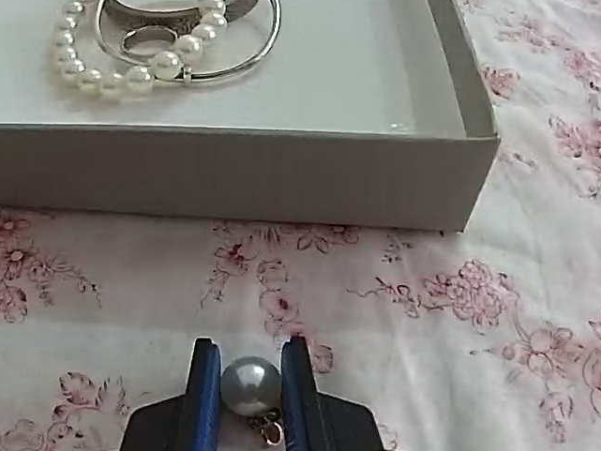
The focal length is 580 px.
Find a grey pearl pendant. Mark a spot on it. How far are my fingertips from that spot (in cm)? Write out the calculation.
Where the fingertips would meet: pixel (256, 372), depth ≈ 12.9 cm
Grey pearl pendant: pixel (249, 384), depth ≈ 11.7 cm
Ahead = object depth − fingertip depth = 11.7 − 12.9 = -1.2 cm
Right of the fingertips ≈ -0.2 cm
Down from the fingertips ≈ -0.1 cm
Total distance = √(ahead² + right² + down²) = √((-1.2)² + (-0.2)² + (-0.1)²) = 1.2 cm
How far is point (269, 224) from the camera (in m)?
0.154
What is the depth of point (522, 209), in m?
0.159
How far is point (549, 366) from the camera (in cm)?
12.7
